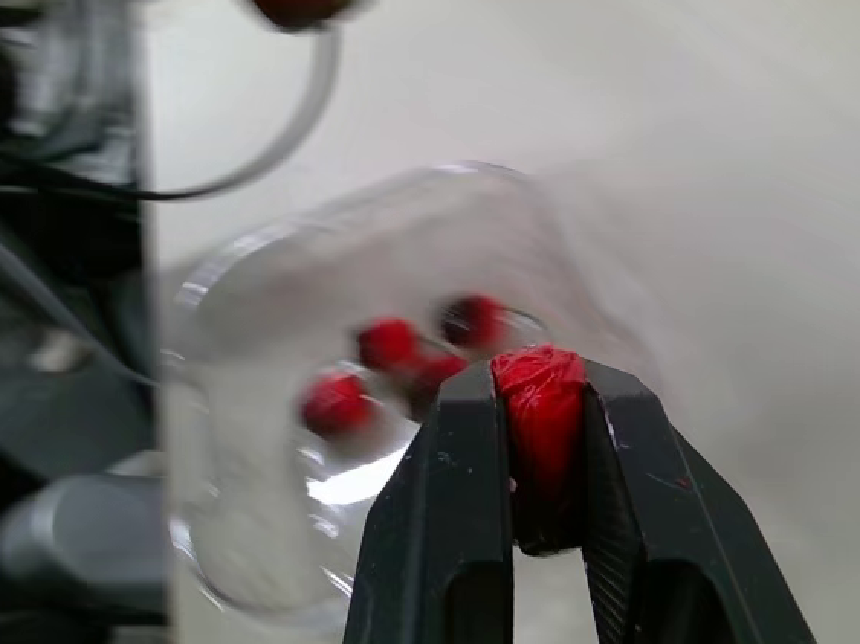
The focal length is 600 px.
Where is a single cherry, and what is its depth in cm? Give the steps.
Pixel: (543, 423)
Edges: (535, 346), (563, 549)
Size in the image = √((563 - 535)² + (549 - 346)²) = 205 px
True size ≈ 2.8 cm
Depth = focal length × true size / size in the image = 600 × 2.8 / 205 = 8.2 cm
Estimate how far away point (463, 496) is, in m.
0.063
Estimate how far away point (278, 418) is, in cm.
29.5
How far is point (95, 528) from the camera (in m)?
0.383
